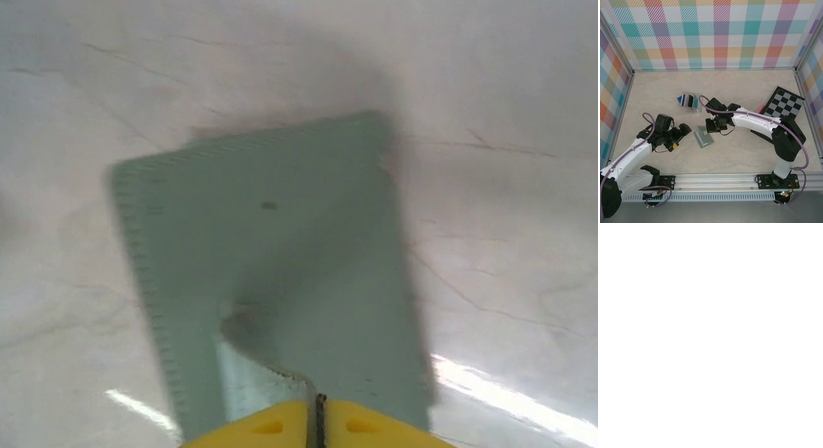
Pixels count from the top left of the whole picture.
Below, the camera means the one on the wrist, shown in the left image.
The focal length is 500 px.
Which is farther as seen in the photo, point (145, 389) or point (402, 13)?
point (145, 389)

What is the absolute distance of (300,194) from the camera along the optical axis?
0.431 ft

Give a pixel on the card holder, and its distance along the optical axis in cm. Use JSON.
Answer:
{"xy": [277, 239], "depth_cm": 12.7}

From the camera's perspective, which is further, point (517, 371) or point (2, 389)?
point (2, 389)

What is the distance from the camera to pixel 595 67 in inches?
5.27

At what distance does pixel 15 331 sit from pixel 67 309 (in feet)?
0.137

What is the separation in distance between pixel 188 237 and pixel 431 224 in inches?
3.15

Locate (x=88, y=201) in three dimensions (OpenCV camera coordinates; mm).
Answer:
(-89, -9, 212)

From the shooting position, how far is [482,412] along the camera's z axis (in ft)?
0.534

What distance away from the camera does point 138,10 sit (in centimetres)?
18.6

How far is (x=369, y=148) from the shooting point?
15.6 centimetres

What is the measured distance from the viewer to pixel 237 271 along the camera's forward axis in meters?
0.122

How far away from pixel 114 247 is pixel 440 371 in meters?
0.139

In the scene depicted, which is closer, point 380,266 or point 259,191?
point 259,191

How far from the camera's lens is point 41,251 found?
0.751ft

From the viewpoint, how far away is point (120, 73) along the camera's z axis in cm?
19.4

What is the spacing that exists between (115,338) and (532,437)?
0.559ft

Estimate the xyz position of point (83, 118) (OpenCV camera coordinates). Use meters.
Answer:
(-0.087, -0.043, 0.205)
